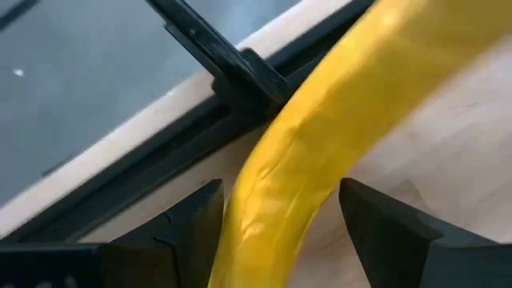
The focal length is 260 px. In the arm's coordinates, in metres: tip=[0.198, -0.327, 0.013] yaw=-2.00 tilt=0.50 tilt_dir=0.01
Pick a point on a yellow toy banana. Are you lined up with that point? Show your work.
Yellow toy banana: at (321, 167)
Where the gripper would land: (286, 187)
Gap right in the image ≈ 0.015 m
Gap up in the image ≈ 0.009 m
Image right, in the arm's axes = (cos(yaw), sin(yaw)) = (cos(-2.00), sin(-2.00)) = (-0.416, -0.909)
Image up, in the arm's axes = (-sin(yaw), cos(yaw)) = (0.909, -0.416)
Move = gap right * image right + gap up * image up = 0.015 * (-0.416, -0.909) + 0.009 * (0.909, -0.416) = (0.002, -0.017) m
Target = tip + move = (0.198, -0.327) + (0.002, -0.017) = (0.200, -0.344) m
Distance to move = sqrt(0.002^2 + (-0.017)^2) = 0.017 m
Lined up (within 0.02 m)? 0.017 < 0.02, so yes
